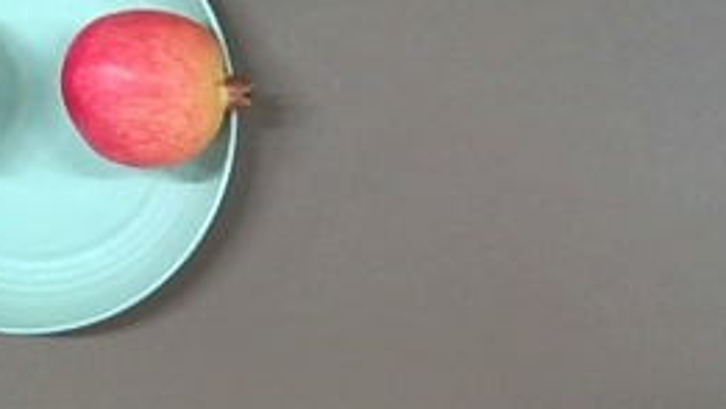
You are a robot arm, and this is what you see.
[request] To look directly at the plate seen at column 20, row 232, should a person sharing the camera's viewpoint turn left or right?
[reply] Left.
[request] If you stood beside the camera facing the same way as the lens, which side is the red fruit seen at column 151, row 90 on, left or right?
[reply] Left.
